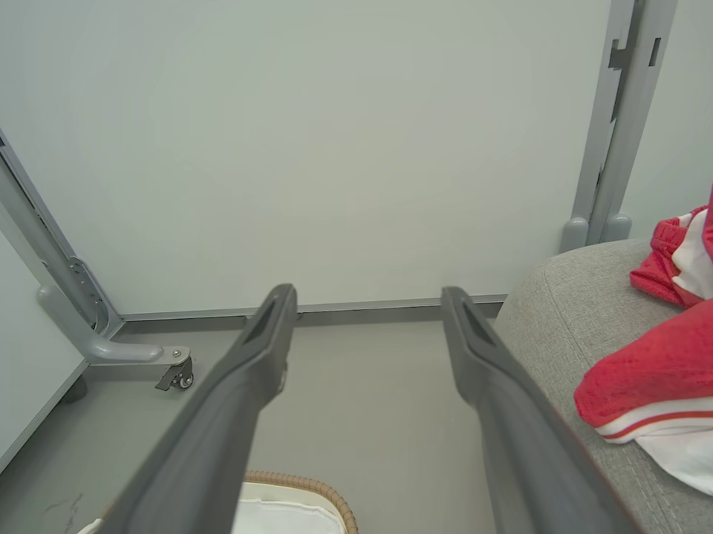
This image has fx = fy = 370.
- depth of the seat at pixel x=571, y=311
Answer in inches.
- The depth is 12.1 in.
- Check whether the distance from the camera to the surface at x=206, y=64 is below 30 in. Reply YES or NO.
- YES
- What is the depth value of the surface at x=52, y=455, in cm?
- About 62.8 cm from the camera.
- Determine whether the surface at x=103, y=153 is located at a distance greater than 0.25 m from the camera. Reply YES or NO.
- YES
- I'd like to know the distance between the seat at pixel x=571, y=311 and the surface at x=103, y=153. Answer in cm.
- Straight line: 71.7 cm.
